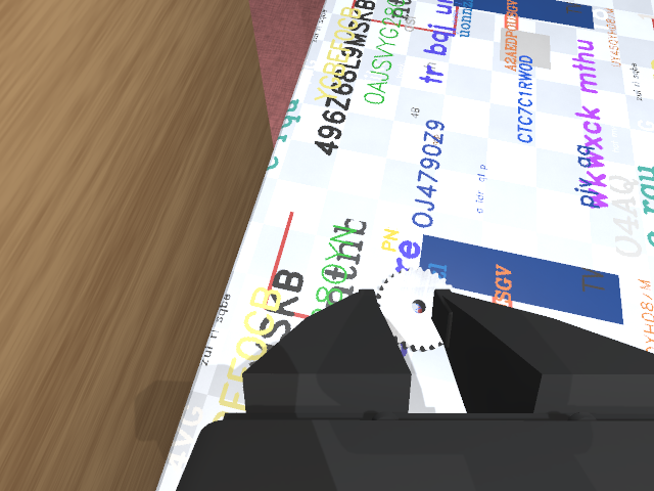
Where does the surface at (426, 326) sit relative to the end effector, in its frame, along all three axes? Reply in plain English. It's 2.4cm right, 3.9cm down and 4.9cm forward.
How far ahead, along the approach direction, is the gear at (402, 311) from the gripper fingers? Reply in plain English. 5.4cm or so.
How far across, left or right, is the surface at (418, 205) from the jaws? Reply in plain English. About 2.9cm right, I think.
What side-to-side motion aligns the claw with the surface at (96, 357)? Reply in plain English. From here, 28.7cm left.
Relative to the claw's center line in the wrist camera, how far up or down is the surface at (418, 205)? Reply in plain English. Nudge it 1.2cm up.
